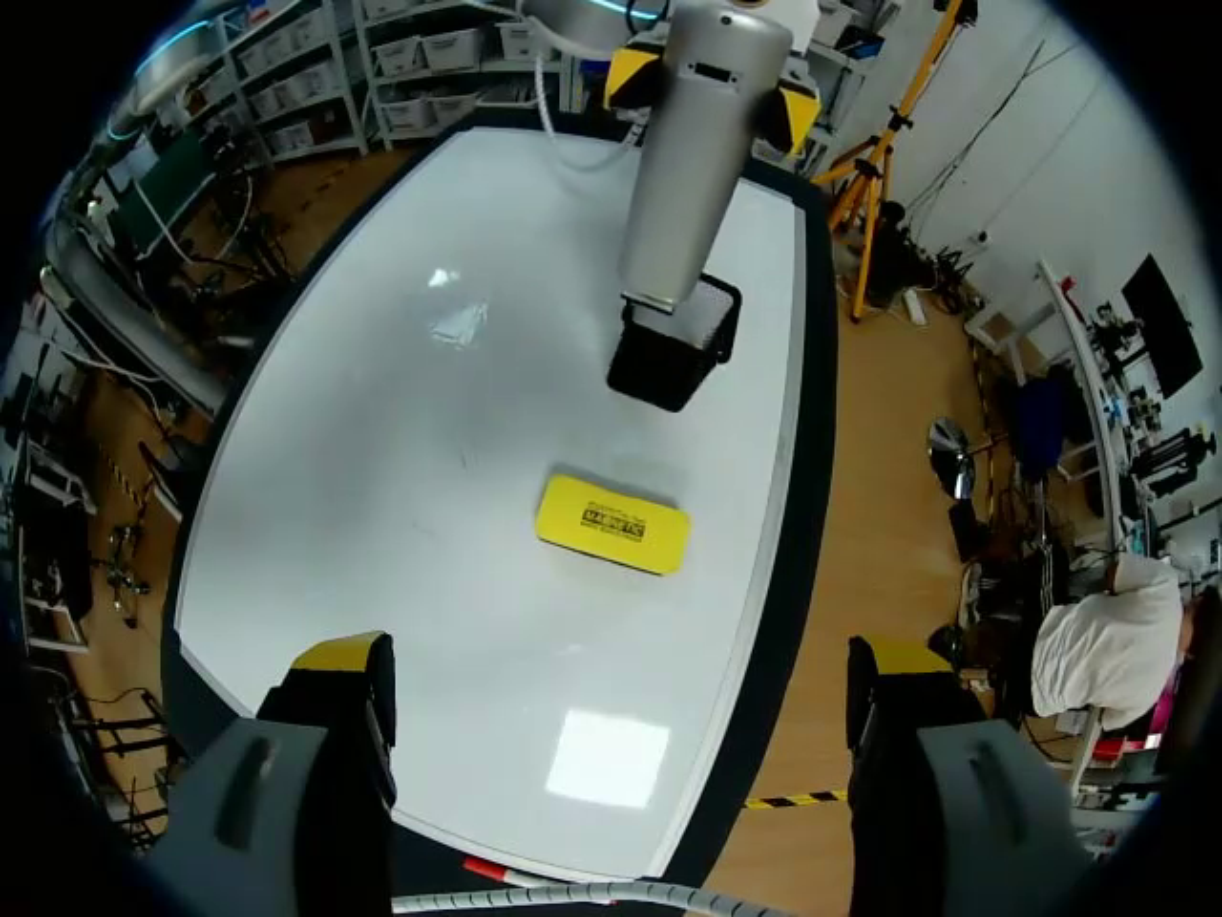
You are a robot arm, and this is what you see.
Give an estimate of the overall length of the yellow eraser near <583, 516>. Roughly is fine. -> Roughly 11 cm.
